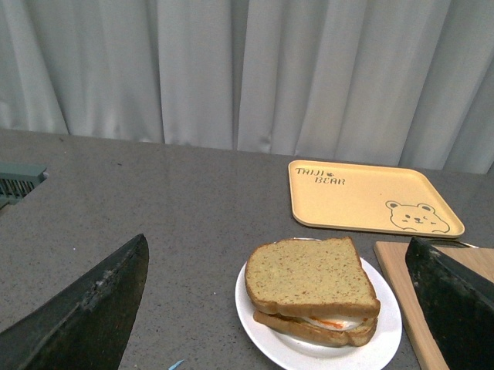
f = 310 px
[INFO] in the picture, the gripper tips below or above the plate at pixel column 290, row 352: above
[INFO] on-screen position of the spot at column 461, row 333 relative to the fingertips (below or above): below
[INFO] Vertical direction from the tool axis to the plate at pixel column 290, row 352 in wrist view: down
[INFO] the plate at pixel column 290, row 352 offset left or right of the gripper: 3.8 centimeters right
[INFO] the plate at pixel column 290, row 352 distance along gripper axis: 11.7 centimeters
